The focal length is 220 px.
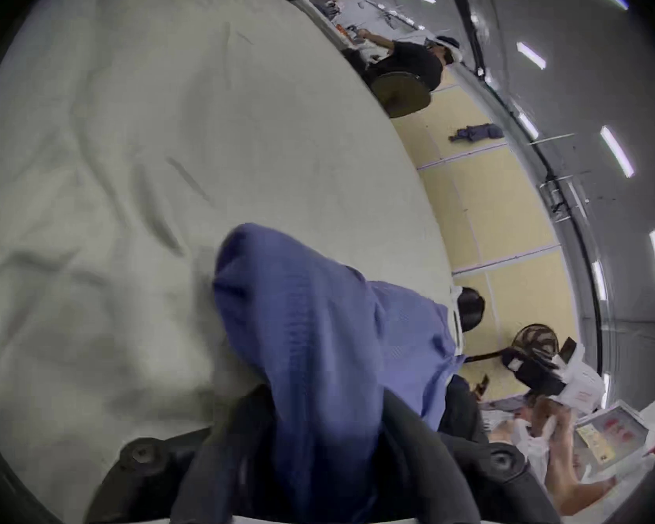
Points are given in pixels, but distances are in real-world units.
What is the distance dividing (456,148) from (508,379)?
1.939 m

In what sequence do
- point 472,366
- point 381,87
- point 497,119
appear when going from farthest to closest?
point 497,119 → point 472,366 → point 381,87

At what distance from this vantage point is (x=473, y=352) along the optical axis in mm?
1300

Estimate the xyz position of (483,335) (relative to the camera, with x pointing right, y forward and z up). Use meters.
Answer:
(1.117, 1.290, -0.515)

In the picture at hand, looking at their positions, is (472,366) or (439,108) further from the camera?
(439,108)

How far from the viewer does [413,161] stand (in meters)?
1.847

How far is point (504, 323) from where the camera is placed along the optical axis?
4.015ft

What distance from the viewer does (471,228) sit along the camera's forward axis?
148.5cm

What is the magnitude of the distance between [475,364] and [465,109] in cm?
232.9

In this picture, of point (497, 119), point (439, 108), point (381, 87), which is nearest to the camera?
point (381, 87)

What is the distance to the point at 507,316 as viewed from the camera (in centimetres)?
122.0

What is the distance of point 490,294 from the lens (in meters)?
1.322

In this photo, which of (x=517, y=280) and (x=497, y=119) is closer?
(x=517, y=280)

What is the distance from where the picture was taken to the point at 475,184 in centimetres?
151.1

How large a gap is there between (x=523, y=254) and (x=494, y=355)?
766 millimetres

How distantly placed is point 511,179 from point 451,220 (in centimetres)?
67.8

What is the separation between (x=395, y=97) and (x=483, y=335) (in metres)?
1.744

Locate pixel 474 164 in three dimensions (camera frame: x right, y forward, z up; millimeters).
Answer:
(1250, 1532, 845)

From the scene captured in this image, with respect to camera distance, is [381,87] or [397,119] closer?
[381,87]

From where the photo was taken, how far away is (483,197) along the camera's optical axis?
146.2 centimetres

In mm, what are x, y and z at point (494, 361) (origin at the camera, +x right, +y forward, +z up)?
(1192, 1187, -695)

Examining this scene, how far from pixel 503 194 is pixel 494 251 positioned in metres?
0.490

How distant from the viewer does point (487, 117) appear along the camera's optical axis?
1493mm
